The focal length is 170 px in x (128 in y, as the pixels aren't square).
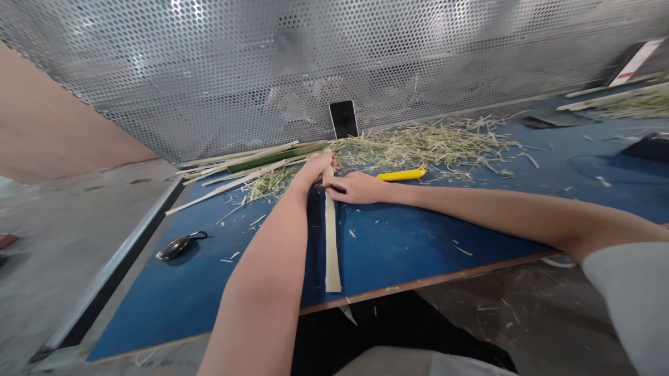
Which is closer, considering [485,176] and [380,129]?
[485,176]

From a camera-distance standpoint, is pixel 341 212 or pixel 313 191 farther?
pixel 313 191

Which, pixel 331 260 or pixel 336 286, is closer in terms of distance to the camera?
pixel 336 286

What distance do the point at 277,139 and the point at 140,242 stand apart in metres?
0.534

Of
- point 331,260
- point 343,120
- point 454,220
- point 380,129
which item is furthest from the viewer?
point 380,129

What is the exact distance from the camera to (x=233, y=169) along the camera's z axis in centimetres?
53.3

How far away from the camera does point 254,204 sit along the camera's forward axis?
16.53 inches

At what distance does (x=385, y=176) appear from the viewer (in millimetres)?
430

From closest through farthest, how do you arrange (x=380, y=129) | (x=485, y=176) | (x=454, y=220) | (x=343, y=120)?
(x=454, y=220) < (x=485, y=176) < (x=343, y=120) < (x=380, y=129)

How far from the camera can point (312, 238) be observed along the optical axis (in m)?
0.329

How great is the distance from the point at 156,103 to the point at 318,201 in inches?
22.27

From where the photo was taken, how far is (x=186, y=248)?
0.337 metres

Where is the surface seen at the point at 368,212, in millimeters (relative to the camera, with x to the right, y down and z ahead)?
(68, 67, 360)

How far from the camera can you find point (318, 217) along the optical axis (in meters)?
0.369

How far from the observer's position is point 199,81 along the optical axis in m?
0.412

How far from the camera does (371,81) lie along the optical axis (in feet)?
1.716

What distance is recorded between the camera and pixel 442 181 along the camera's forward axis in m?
0.412

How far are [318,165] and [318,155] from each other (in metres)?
0.043

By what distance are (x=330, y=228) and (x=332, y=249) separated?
0.048 metres

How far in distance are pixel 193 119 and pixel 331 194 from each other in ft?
1.739

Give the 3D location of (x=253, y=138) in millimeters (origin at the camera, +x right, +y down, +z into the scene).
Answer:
(-288, -233, 590)

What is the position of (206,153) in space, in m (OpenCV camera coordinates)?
(-0.471, -0.170, 0.605)

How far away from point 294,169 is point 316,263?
33.7 centimetres
